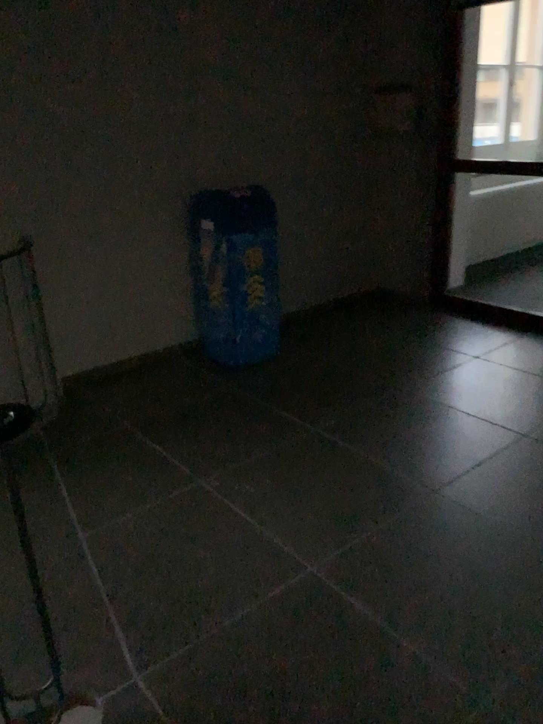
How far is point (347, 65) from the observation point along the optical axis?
440cm

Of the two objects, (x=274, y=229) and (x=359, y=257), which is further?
(x=359, y=257)

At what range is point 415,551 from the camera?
2146mm

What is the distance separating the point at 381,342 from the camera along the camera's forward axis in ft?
13.3

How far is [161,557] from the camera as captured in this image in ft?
7.20

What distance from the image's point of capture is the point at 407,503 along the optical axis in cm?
242

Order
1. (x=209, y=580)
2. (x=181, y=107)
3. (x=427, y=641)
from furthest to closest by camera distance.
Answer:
(x=181, y=107), (x=209, y=580), (x=427, y=641)

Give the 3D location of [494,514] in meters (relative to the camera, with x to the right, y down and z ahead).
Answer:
(0.86, 0.61, 2.31)

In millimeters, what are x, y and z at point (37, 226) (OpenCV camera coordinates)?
(-1287, -705, 3342)

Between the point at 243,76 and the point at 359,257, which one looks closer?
the point at 243,76

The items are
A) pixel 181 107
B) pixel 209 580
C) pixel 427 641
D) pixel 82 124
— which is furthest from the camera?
pixel 181 107

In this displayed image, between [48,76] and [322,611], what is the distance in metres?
2.92

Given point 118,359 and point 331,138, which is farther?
point 331,138

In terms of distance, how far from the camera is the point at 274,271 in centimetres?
380

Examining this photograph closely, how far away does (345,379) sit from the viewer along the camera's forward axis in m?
3.56

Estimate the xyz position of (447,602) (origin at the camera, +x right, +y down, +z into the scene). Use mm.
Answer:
(559, 786, 1918)

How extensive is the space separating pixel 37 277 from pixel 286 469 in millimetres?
1818

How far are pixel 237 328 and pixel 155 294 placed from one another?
614mm

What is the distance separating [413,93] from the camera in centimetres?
442

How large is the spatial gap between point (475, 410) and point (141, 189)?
7.56ft

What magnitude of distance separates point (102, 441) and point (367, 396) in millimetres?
1423

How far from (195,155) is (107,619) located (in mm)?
2840

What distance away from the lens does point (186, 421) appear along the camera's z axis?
125 inches
